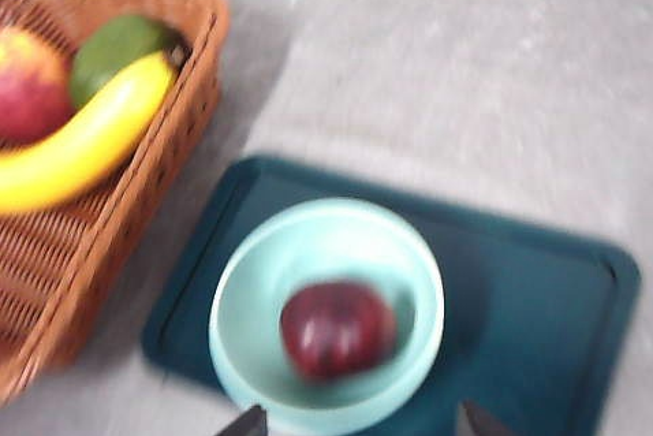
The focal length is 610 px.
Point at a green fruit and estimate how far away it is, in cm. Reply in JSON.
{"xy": [118, 49], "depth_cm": 39.7}
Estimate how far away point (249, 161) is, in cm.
41.5
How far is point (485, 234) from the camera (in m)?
0.368
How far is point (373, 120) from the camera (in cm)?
41.7
